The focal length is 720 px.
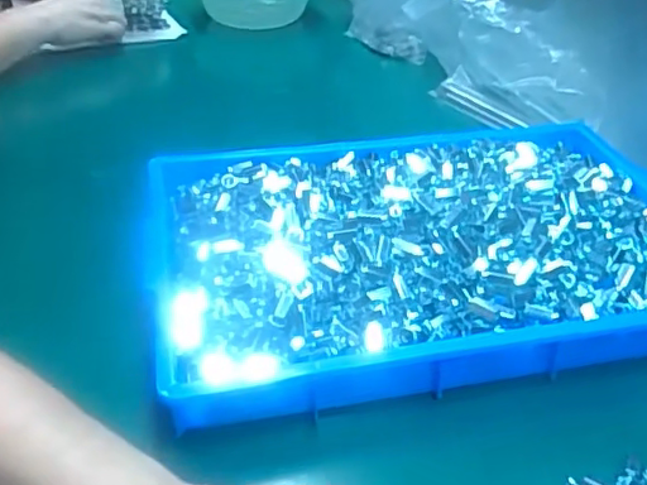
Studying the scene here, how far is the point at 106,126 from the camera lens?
1064mm

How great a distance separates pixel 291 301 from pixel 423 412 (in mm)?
113

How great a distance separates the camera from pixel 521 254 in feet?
1.627

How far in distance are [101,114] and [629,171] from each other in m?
0.733

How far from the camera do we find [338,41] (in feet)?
3.533

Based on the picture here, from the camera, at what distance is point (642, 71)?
2.192 ft

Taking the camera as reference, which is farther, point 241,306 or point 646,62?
point 646,62

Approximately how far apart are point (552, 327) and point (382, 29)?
2.113 ft

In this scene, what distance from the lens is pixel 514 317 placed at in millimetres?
466

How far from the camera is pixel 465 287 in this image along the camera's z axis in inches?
18.89

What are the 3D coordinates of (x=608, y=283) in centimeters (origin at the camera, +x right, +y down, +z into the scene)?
(19.5, 2.8, 48.7)

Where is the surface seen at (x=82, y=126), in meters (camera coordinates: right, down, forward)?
(-0.346, -0.166, 1.045)

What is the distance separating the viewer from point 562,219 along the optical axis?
527 mm

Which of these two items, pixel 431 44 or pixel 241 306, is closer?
pixel 241 306

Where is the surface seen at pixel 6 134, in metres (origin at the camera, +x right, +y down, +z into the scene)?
(-0.433, -0.148, 1.000)

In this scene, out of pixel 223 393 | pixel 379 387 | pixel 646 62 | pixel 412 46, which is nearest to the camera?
pixel 223 393

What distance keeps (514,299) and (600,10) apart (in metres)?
0.379

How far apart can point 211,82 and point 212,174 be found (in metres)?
0.521

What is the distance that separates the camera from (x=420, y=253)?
48.9 centimetres

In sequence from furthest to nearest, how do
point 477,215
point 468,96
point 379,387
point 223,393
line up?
point 468,96 > point 477,215 > point 379,387 > point 223,393

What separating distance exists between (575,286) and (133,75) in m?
0.770

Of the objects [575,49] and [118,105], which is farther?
[118,105]

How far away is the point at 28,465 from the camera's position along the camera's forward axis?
1.001 ft
